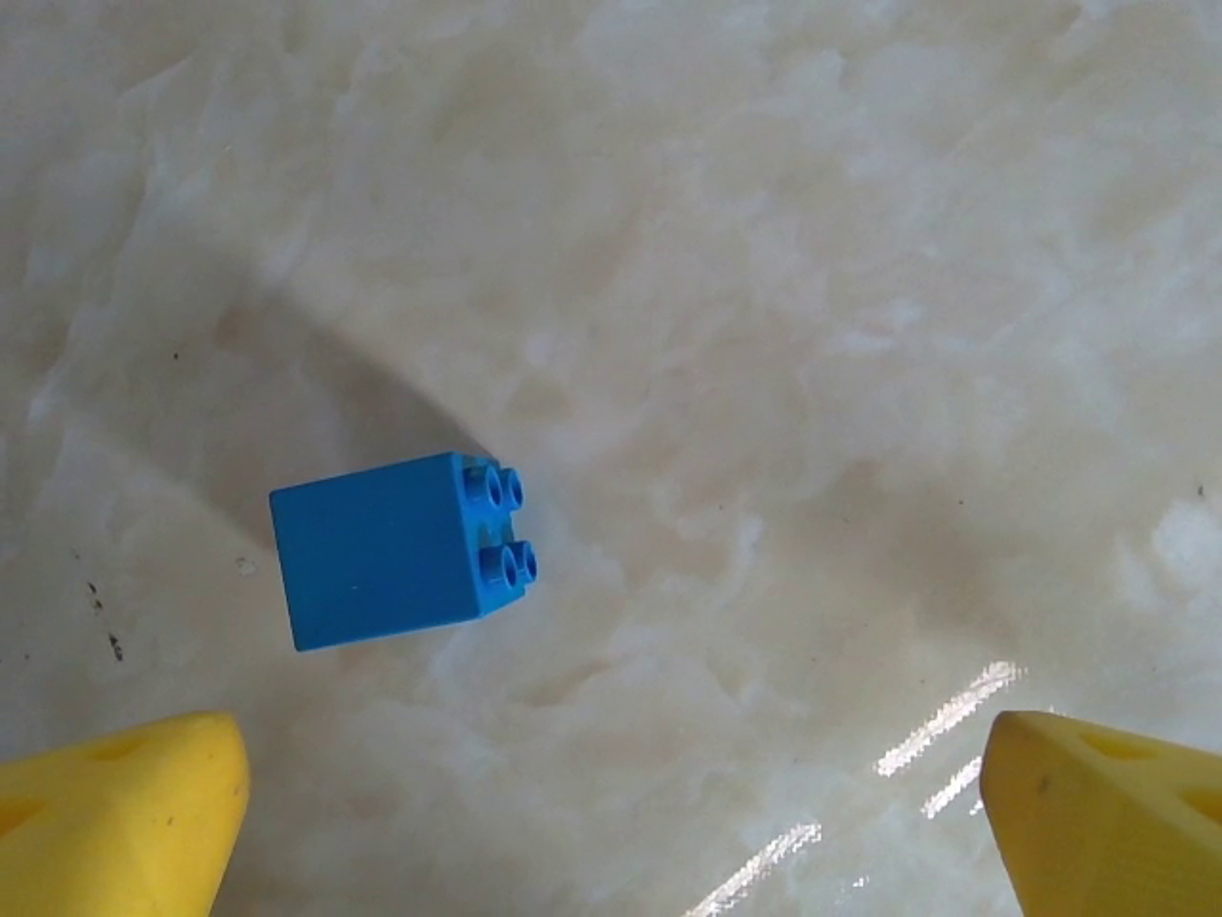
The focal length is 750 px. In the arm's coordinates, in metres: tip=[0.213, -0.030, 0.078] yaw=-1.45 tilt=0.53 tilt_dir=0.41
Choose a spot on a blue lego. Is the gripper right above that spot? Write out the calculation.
Blue lego: at (396, 549)
Where the gripper would land: (668, 644)
Gap right in the image ≈ -0.048 m
Gap up in the image ≈ 0.023 m
Image right, in the arm's axes = (cos(yaw), sin(yaw)) = (cos(-1.45), sin(-1.45)) = (0.121, -0.993)
Image up, in the arm's axes = (-sin(yaw), cos(yaw)) = (0.993, 0.121)
Move = gap right * image right + gap up * image up = -0.048 * (0.121, -0.993) + 0.023 * (0.993, 0.121) = (0.017, 0.050) m
Target = tip + move = (0.213, -0.030) + (0.017, 0.050) = (0.230, 0.020) m
Length of the move = sqrt(0.017^2 + 0.050^2) = 0.053 m
Lined up (within 0.02 m)? 0.053 >= 0.02, so no
